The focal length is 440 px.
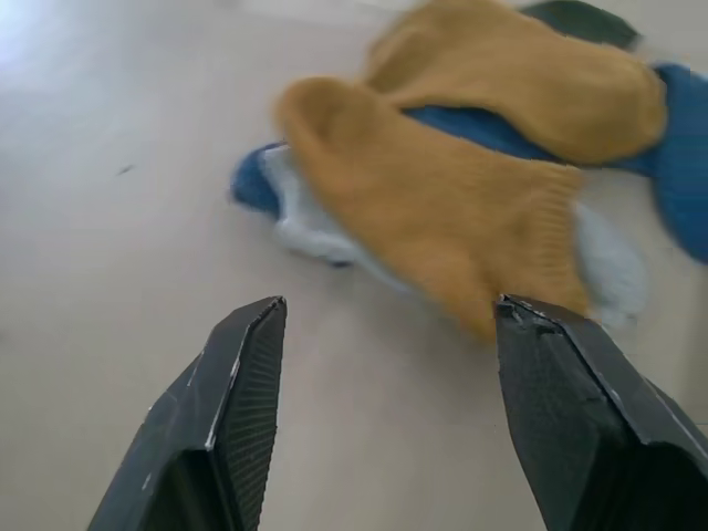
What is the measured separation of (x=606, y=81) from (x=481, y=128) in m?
0.067

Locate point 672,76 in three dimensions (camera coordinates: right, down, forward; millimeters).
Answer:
(176, -103, 235)

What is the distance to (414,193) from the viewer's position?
0.209 m

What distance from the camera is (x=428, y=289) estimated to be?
0.572 feet

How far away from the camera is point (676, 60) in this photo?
260mm

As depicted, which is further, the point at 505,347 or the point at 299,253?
the point at 299,253

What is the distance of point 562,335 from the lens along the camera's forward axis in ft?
0.238

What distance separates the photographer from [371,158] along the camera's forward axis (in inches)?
8.73

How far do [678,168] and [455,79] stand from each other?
122mm

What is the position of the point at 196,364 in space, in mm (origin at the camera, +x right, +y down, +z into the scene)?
(-24, 16, 70)

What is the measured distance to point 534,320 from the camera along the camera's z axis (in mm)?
79

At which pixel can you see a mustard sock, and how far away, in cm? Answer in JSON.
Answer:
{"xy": [441, 210], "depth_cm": 20.1}

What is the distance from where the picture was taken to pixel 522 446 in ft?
0.268

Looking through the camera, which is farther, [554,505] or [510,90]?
[510,90]

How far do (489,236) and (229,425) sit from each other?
153mm

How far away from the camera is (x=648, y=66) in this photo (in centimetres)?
23.3

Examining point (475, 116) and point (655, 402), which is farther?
point (475, 116)

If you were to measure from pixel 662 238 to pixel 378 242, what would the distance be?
0.426ft
